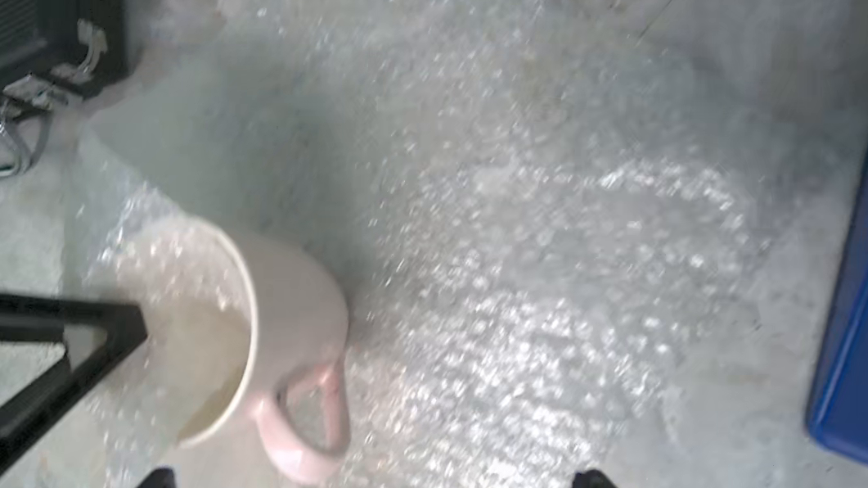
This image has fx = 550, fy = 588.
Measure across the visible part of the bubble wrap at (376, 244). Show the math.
Actual span ≈ 32.9 cm
Opposite edges: (168, 73), (614, 439)
Apparent span = √((614 − 168)² + (439 − 73)²) = 577 px
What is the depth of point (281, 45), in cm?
34.6
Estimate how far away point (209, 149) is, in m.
0.351
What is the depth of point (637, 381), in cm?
23.9
